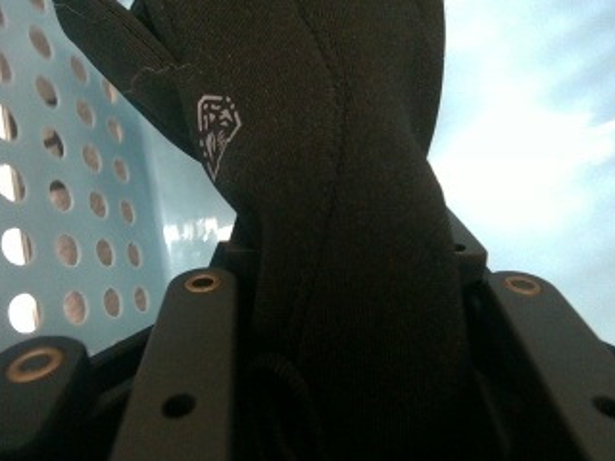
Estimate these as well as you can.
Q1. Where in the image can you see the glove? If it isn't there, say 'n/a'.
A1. (337, 193)

